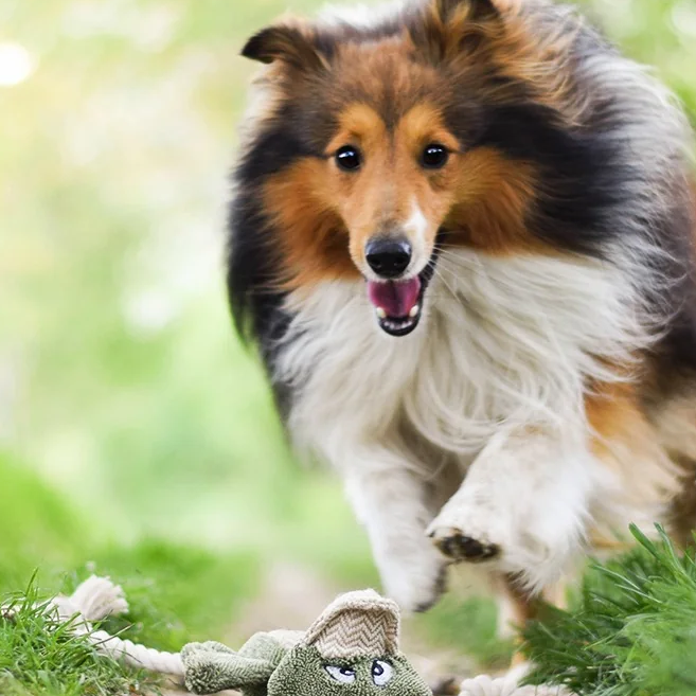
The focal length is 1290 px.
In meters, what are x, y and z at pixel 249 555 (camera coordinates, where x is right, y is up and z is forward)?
(-0.75, -1.58, 9.79)

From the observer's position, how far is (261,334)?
459 centimetres

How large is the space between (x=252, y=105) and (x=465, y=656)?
8.14 ft

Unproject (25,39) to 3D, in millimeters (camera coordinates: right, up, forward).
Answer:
(-2928, 2803, 11738)

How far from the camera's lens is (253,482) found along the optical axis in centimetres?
2603

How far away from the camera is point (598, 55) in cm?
437

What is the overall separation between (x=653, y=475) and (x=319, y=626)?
164 centimetres

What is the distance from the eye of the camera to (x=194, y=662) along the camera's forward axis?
10.5 feet

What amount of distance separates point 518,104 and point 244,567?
16.6 ft

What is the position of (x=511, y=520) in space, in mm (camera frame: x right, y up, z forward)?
(462, -488, 3636)

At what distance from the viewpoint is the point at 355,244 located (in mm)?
3839

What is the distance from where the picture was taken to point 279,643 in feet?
11.2

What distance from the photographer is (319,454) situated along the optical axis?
4.63m

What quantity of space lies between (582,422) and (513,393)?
0.77 feet

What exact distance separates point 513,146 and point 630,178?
0.42m

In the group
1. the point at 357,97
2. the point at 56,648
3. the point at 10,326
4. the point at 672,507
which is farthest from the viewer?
the point at 10,326

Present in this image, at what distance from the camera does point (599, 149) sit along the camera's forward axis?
162 inches

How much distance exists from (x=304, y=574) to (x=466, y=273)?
7371mm

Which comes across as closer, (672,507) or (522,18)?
(522,18)

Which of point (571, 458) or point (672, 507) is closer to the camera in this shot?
point (571, 458)

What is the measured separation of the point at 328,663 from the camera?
3162mm

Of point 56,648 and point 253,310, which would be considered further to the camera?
point 253,310

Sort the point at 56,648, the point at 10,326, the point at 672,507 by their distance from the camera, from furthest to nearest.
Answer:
the point at 10,326, the point at 672,507, the point at 56,648
